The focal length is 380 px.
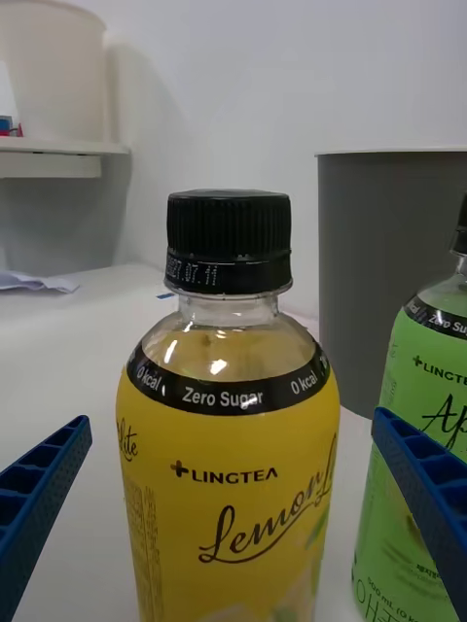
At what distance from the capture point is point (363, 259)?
0.306 metres

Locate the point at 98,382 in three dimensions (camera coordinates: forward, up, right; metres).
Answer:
(0.402, -0.075, -0.141)

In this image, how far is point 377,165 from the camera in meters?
0.270

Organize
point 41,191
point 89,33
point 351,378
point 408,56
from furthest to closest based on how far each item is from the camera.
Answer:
1. point 41,191
2. point 89,33
3. point 408,56
4. point 351,378

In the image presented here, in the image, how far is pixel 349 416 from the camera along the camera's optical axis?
35.2 centimetres

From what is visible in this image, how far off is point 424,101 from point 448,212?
214mm

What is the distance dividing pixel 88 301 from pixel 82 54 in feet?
1.599

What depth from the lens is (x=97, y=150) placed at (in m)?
0.756

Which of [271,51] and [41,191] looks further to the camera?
[41,191]

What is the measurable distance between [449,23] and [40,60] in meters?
0.690

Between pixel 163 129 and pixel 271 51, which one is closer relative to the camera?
pixel 271 51

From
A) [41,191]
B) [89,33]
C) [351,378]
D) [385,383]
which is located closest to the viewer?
[385,383]

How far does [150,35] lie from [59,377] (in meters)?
0.620

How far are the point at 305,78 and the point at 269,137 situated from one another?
9.1 cm

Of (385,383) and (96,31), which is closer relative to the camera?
(385,383)

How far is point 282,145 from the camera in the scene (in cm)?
53.8

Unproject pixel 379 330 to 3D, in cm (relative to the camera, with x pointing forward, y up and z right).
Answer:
(31.5, -1.6, 12.2)

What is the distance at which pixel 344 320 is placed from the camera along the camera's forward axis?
13.44 inches

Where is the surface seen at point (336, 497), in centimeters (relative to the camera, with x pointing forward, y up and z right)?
(26.4, -12.9, 7.2)

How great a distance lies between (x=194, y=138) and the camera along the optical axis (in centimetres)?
66.1

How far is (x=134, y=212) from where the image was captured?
33.26 inches

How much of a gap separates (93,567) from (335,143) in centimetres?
49.3

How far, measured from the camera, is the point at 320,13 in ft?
1.474
